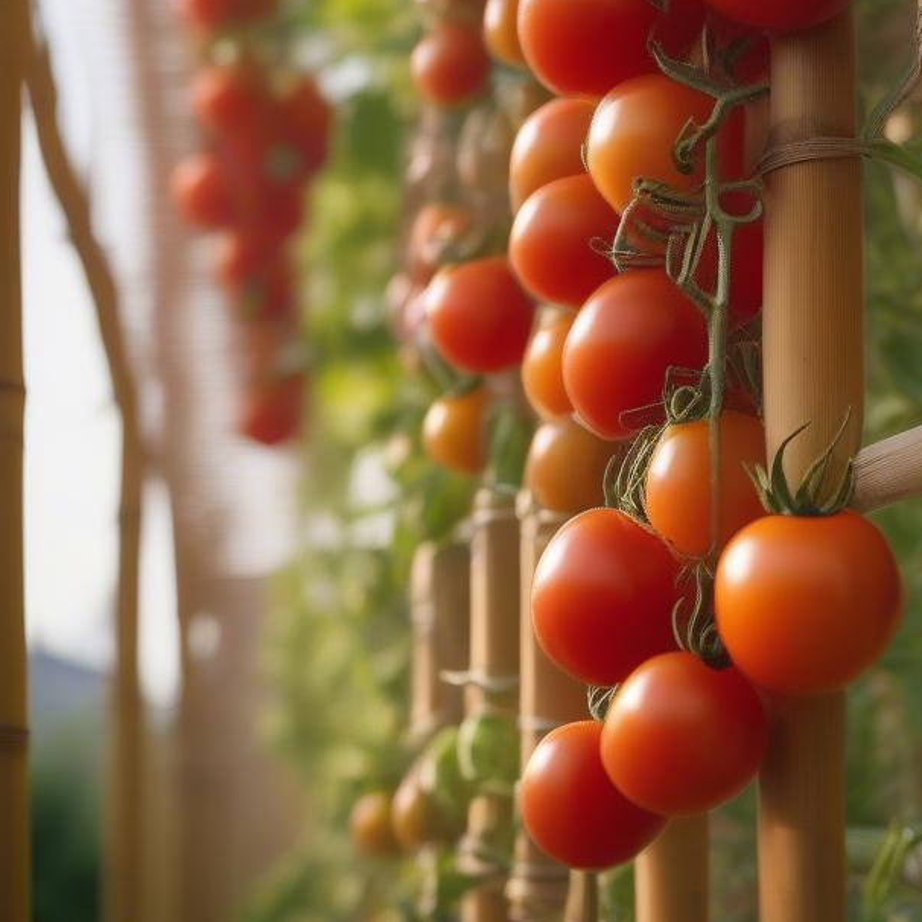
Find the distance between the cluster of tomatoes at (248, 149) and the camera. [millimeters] 1357 millimeters
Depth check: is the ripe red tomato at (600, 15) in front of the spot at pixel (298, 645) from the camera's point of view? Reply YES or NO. YES
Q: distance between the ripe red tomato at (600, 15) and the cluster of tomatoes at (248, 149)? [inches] 32.2 inches
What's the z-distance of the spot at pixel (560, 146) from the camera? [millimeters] 630 millimeters
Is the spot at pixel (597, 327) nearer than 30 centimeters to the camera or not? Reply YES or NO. NO
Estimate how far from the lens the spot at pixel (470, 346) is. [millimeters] 752 millimeters
